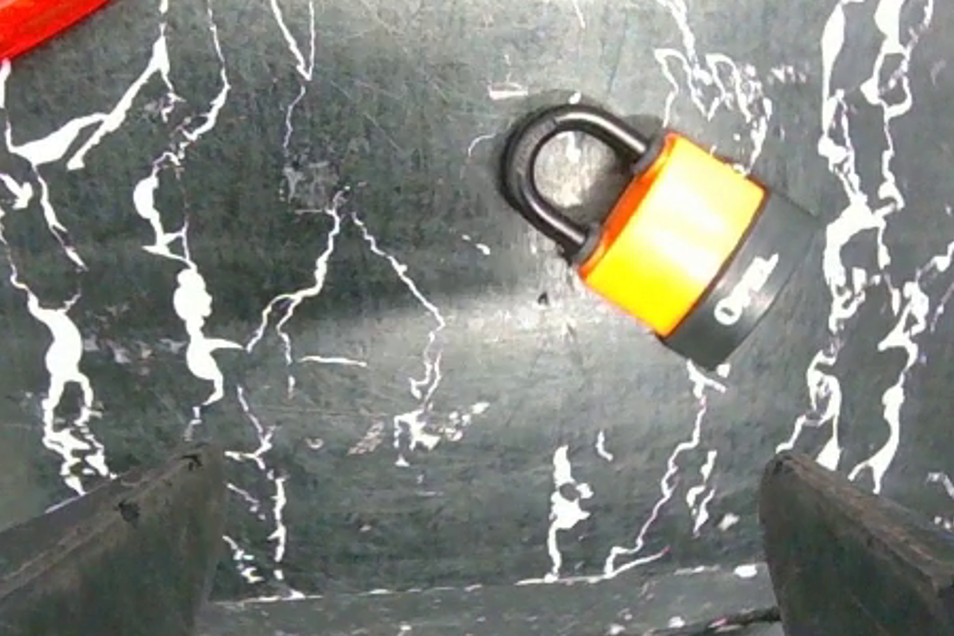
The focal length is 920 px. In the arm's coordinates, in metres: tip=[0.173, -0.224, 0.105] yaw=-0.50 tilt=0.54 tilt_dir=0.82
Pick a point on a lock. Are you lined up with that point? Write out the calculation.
Lock: pixel (690, 257)
Going straight down, the gripper lands at: (440, 305)
Error right in the picture ≈ 0.057 m
Error up in the picture ≈ 0.017 m
Picture right, in the arm's axes = (cos(yaw), sin(yaw)) = (cos(-0.50), sin(-0.50)) = (0.878, -0.479)
Picture up, in the arm's axes = (-sin(yaw), cos(yaw)) = (0.479, 0.878)
Move = error right × picture right + error up × picture up = 0.057 × (0.878, -0.479) + 0.017 × (0.479, 0.878) = (0.058, -0.012) m
Target = tip + move = (0.173, -0.224) + (0.058, -0.012) = (0.231, -0.236) m
Distance to move = √(0.058² + (-0.012)²) = 0.059 m
Lined up (within 0.02 m)? 0.059 ≥ 0.02, so no
